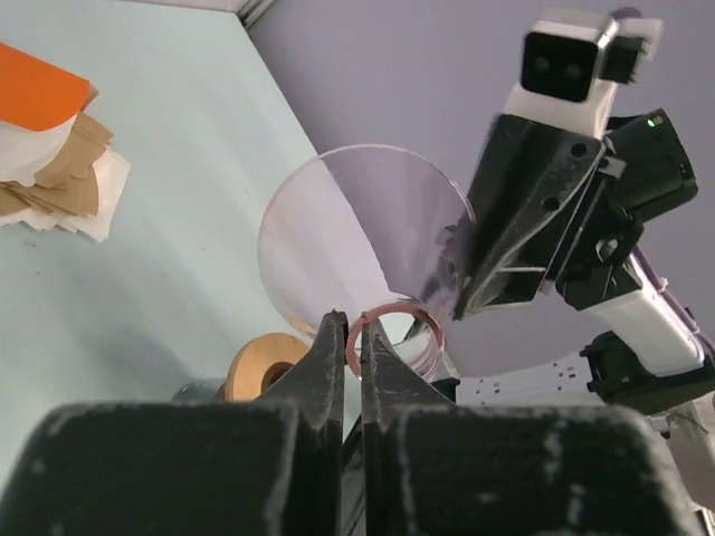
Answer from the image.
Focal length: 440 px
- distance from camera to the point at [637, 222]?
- Around 12.4 inches.
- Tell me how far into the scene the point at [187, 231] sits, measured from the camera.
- Around 22.1 inches.
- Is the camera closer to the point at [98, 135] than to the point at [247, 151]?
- Yes.
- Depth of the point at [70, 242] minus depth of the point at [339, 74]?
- Around -16.3 inches.
